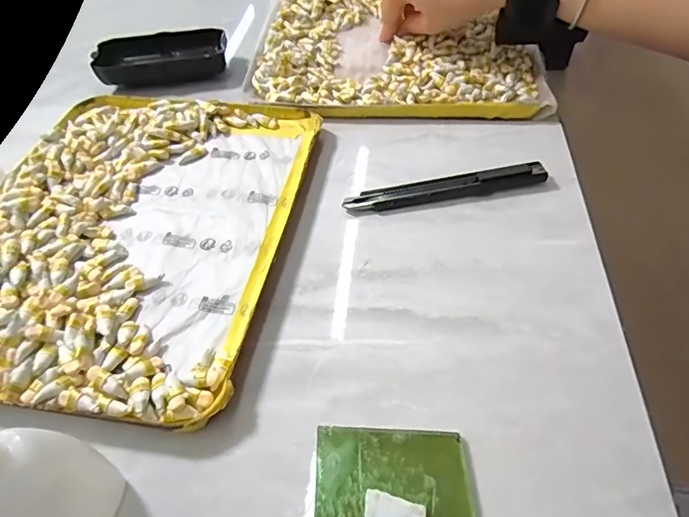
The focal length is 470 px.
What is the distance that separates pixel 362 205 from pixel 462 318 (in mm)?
99

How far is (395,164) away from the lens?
1.086 feet

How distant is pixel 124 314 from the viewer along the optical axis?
256 millimetres

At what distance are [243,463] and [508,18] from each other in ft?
1.129

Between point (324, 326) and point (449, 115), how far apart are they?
0.668 feet

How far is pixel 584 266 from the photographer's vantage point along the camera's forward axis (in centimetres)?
27.3

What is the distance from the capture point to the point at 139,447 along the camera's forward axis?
8.53 inches

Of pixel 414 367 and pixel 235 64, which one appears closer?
pixel 414 367

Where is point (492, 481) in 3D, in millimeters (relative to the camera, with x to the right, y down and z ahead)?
(64, 96, 202)

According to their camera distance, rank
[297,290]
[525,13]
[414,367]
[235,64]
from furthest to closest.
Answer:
[235,64], [525,13], [297,290], [414,367]

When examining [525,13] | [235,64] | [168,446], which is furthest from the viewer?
[235,64]

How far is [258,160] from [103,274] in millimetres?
128

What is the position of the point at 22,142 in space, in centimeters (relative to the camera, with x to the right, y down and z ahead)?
(-25.1, -9.0, 36.7)

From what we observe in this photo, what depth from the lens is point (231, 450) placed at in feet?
0.703

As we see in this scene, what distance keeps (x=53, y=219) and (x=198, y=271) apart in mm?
105

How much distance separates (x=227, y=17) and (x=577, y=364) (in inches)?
19.70

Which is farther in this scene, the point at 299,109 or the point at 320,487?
the point at 299,109

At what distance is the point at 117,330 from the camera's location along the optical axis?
0.247 meters

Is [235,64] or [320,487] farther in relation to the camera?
[235,64]

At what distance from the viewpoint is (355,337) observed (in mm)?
249

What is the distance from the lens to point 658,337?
44.61 inches

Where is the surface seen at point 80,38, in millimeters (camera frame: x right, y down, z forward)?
(-267, -222, 476)

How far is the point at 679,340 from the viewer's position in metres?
1.124
